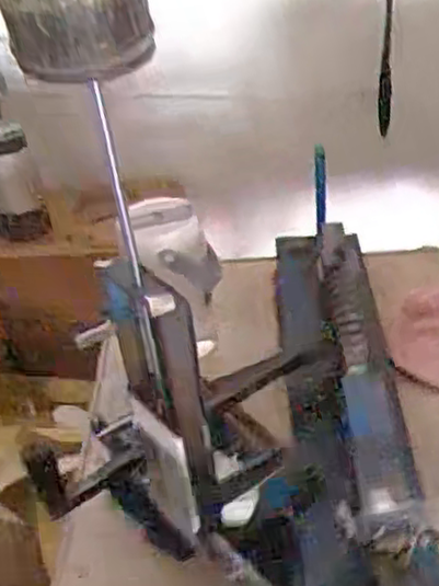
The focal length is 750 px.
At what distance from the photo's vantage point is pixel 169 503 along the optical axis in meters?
0.535

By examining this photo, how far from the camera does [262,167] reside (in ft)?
4.384

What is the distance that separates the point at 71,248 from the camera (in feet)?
4.171

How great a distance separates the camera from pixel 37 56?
351mm

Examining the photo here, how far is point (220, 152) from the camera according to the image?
1330 mm

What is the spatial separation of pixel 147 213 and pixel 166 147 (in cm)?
59.7

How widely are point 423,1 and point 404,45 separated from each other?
0.459ft

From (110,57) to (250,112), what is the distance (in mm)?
950

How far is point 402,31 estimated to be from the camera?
130.3cm

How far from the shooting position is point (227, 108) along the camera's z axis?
129.5 centimetres

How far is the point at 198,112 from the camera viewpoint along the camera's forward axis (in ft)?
4.326

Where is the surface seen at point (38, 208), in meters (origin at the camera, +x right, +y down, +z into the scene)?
(-0.273, -0.119, 1.266)

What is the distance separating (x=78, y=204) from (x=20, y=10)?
0.910 meters

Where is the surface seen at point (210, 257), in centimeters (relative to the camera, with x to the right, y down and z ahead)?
(-0.6, -3.0, 77.9)

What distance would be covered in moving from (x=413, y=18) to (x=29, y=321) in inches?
31.55

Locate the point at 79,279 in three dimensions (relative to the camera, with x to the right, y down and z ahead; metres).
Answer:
(-0.227, -0.012, 1.322)

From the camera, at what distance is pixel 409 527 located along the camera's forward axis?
39.9 cm
